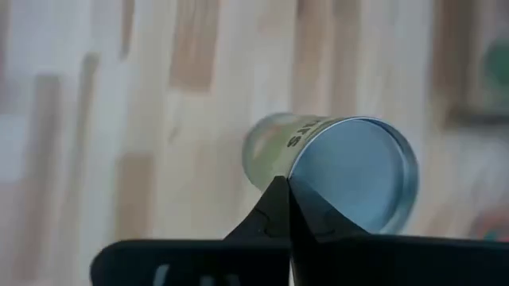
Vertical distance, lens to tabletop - 28.8 centimeters
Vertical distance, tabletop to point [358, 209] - 15.6 centimeters
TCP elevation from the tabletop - 18.0 centimeters
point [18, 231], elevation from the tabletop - 0.0 centimeters
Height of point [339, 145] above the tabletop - 16.1 centimeters
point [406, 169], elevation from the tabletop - 15.9 centimeters
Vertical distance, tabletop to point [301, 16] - 0.0 centimeters
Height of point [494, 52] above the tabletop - 2.7 centimeters
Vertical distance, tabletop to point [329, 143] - 16.1 centimeters
